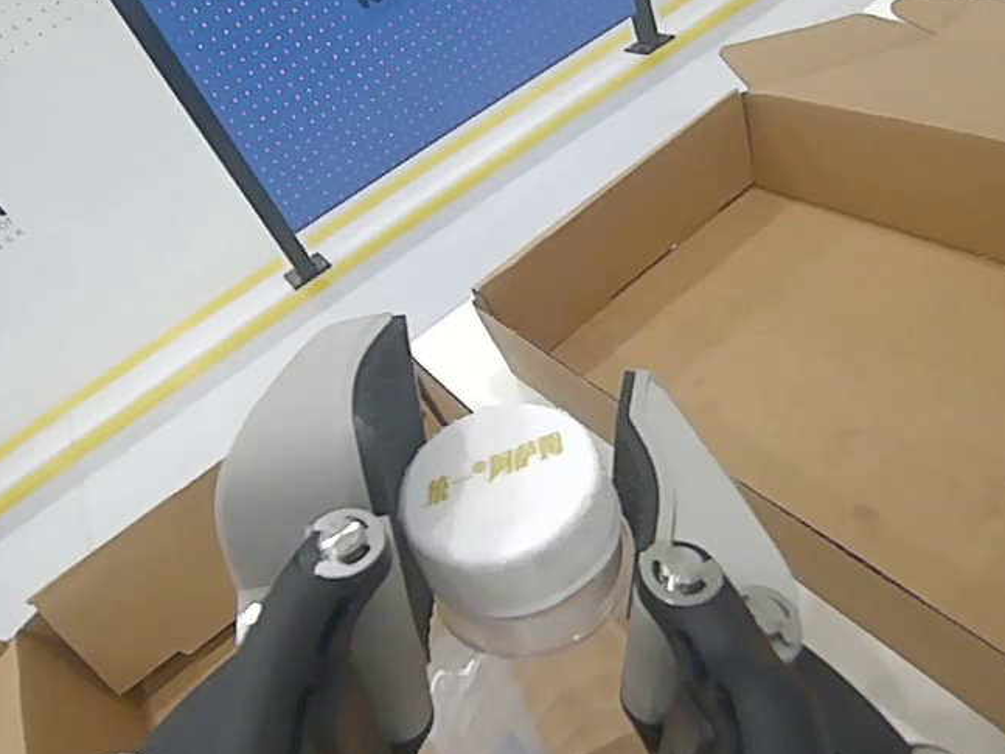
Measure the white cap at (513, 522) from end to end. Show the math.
Real size ≈ 4.0 cm
Endpoints: (471, 414), (562, 646)
Apparent size = √((562 - 471)² + (646 - 414)²) = 249 px
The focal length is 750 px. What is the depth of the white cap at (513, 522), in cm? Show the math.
Depth = focal length · real size / apparent size = 750 · 4.0 / 249 = 12.0 cm
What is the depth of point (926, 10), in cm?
54.3
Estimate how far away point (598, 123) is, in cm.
233.7
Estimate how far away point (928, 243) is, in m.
0.394
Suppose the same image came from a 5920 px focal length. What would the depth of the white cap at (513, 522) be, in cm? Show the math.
Depth = focal length · real size / apparent size = 5920 · 4.0 / 249 = 95.1 cm
